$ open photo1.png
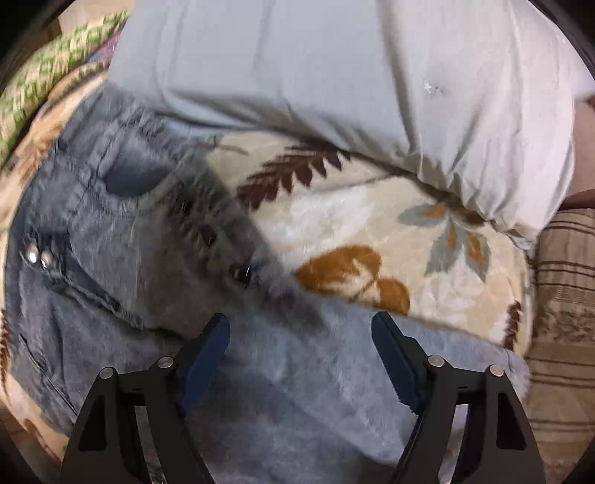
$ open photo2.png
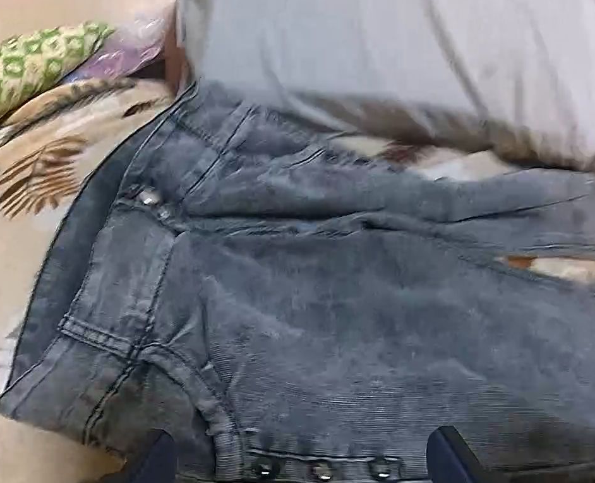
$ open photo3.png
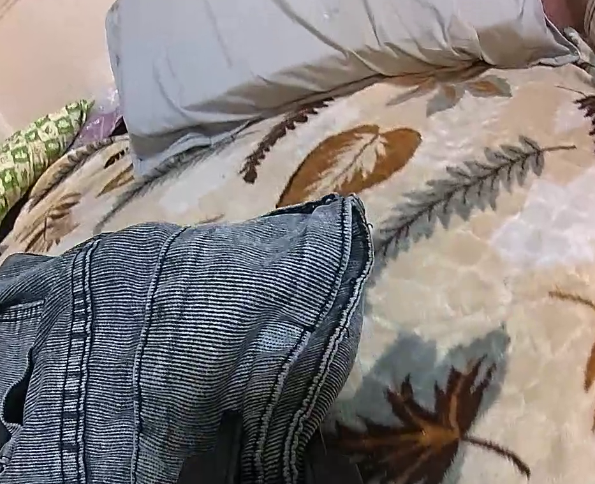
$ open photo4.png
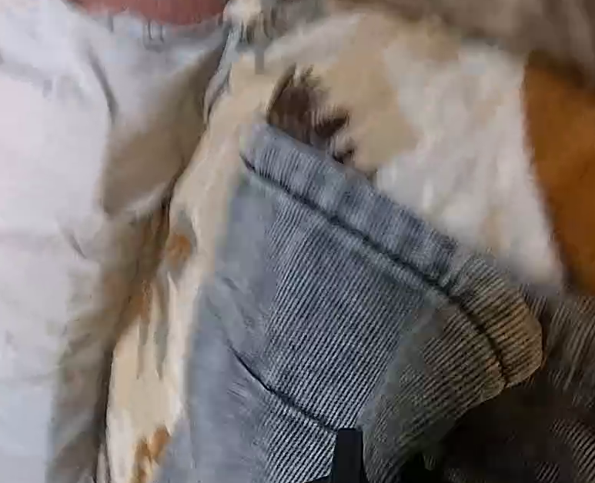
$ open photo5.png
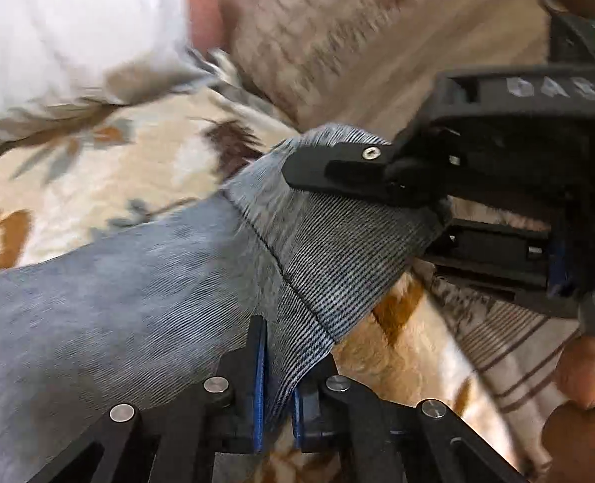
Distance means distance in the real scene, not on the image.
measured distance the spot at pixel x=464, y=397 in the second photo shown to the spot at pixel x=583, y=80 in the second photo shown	0.552 meters
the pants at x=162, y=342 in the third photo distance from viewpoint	0.114 meters
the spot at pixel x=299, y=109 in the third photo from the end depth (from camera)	0.547 meters
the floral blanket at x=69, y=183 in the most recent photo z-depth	0.247 meters
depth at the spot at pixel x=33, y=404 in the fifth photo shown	0.108 meters
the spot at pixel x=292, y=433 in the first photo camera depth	0.178 meters
